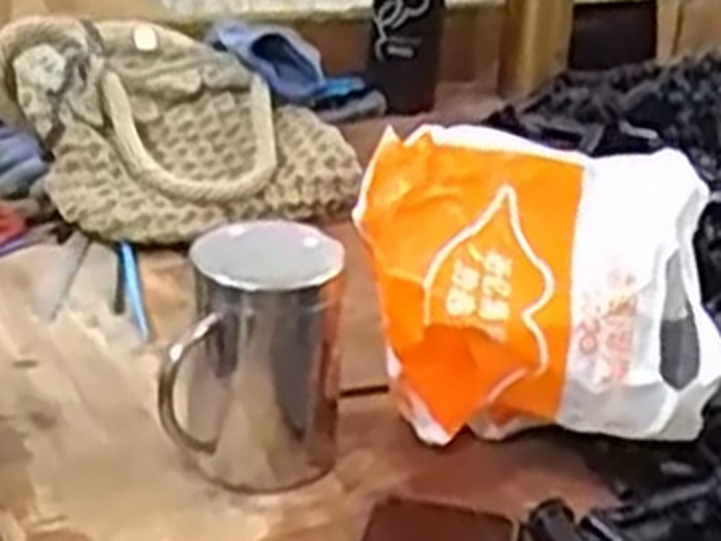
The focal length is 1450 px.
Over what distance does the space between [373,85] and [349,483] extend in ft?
1.900

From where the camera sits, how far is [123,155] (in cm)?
104.4

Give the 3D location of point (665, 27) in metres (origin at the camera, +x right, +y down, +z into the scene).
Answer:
(0.303, -0.241, 1.426)

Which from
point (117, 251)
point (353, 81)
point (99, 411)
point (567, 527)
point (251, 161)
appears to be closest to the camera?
point (567, 527)

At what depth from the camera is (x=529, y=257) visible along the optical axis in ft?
2.438

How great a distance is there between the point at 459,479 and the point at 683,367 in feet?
0.432

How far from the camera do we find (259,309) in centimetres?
71.6

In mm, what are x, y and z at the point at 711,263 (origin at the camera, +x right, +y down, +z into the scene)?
(224, -4, 923)

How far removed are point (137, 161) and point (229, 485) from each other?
0.373 metres

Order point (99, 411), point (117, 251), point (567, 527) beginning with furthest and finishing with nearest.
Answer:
point (117, 251) > point (99, 411) > point (567, 527)

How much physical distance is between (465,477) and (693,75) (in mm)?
538

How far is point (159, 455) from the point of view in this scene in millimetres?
761

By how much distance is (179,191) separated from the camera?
99.7 cm

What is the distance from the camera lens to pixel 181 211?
0.988m

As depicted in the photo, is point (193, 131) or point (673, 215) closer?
point (673, 215)

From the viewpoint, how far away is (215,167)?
106.6 cm

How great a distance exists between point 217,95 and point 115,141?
0.290ft

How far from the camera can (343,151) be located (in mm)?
1061

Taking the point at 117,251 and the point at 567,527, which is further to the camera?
the point at 117,251

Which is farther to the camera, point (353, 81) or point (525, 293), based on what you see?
point (353, 81)

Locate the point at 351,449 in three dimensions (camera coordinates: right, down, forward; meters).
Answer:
(-0.005, 0.097, 0.790)

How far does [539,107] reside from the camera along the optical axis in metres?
1.226

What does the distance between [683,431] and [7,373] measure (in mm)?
377
